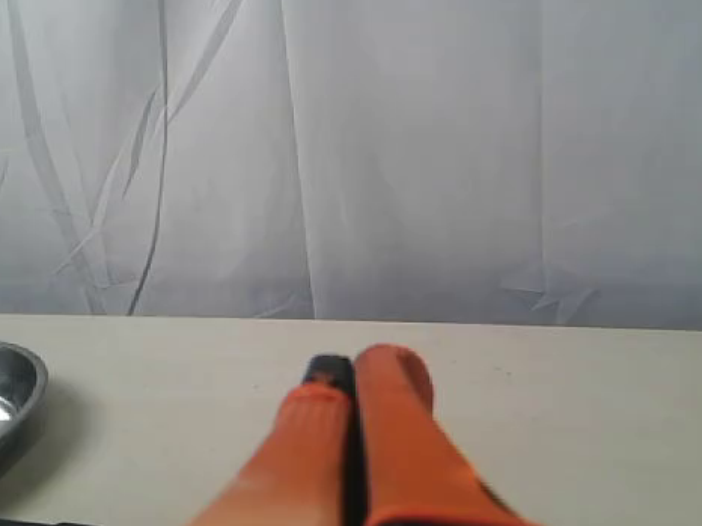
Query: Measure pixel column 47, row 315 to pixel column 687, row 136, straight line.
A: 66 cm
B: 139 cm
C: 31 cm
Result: A
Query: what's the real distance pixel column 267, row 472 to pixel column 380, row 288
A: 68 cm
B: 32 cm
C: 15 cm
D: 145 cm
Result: A
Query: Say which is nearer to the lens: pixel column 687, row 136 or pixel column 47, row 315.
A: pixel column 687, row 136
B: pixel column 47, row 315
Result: A
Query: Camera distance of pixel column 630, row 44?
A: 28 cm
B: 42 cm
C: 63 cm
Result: C
